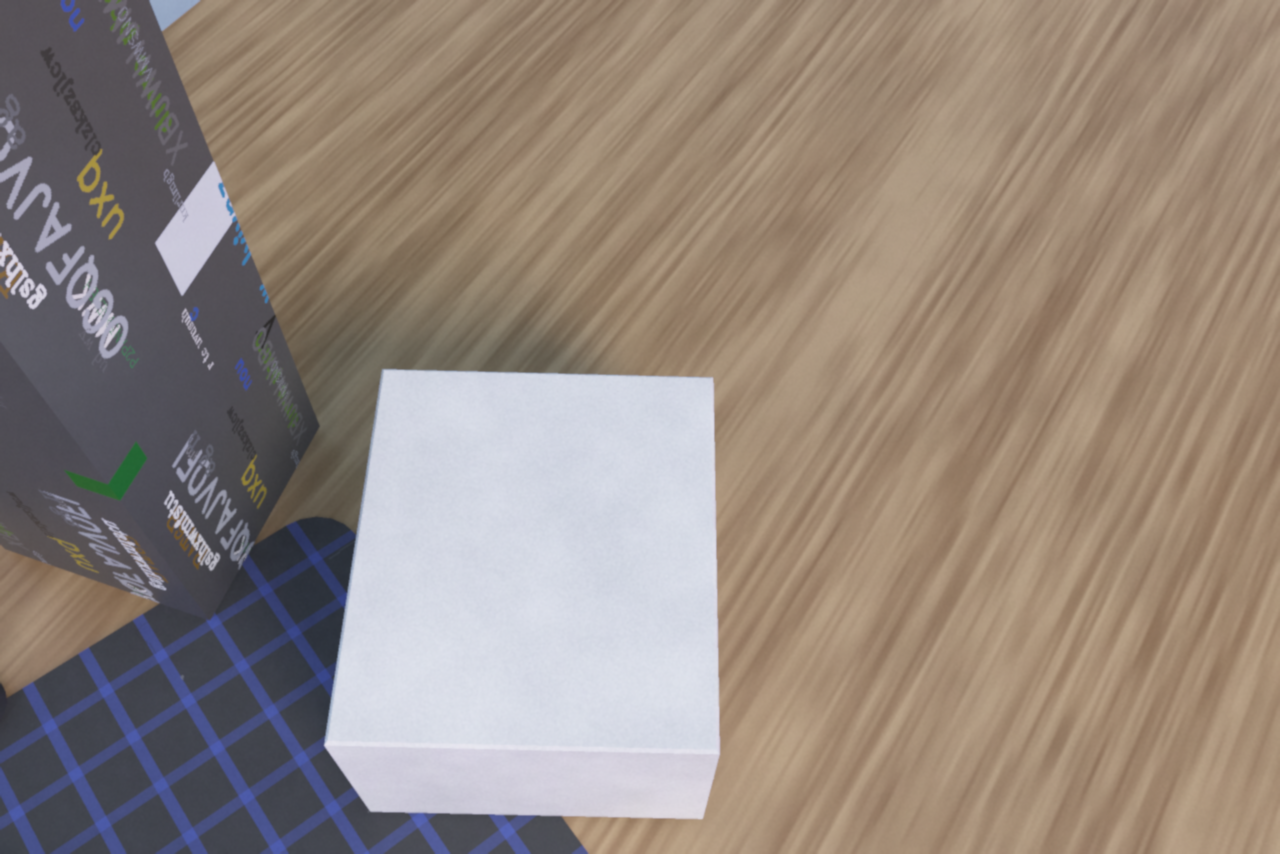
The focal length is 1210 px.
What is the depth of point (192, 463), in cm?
32.1
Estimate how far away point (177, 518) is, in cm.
32.2
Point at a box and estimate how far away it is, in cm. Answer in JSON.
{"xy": [533, 598], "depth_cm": 29.7}
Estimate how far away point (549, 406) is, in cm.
32.6
